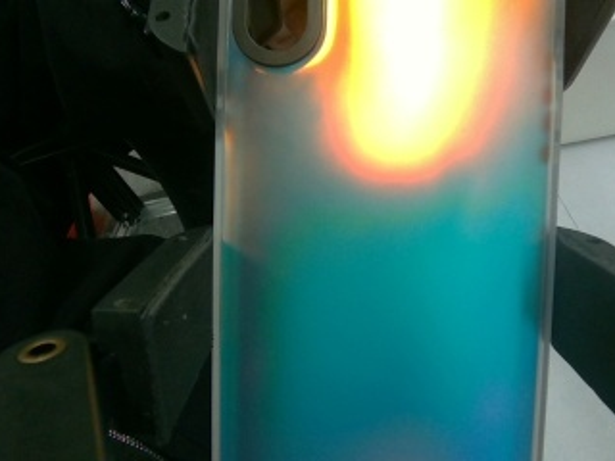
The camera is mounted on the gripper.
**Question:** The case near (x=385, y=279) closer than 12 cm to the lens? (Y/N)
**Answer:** Y.

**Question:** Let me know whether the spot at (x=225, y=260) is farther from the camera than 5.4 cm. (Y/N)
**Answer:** Y.

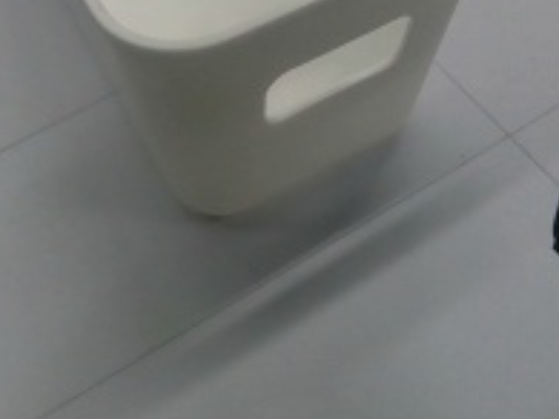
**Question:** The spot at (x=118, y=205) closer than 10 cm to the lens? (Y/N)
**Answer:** N.

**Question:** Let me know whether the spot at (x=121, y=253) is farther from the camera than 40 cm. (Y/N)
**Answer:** N.

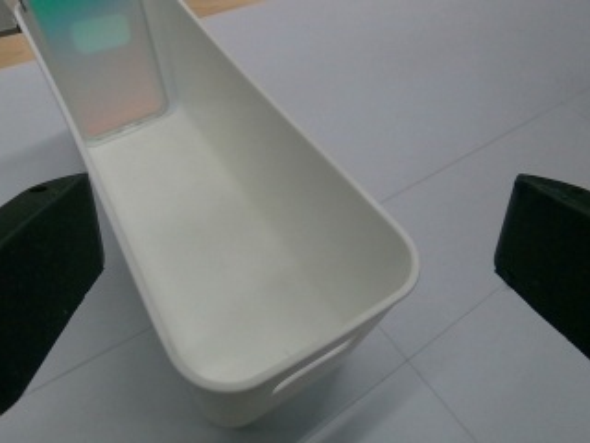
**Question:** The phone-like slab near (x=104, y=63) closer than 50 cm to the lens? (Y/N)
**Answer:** Y.

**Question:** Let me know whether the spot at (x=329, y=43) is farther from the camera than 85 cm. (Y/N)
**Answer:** N.

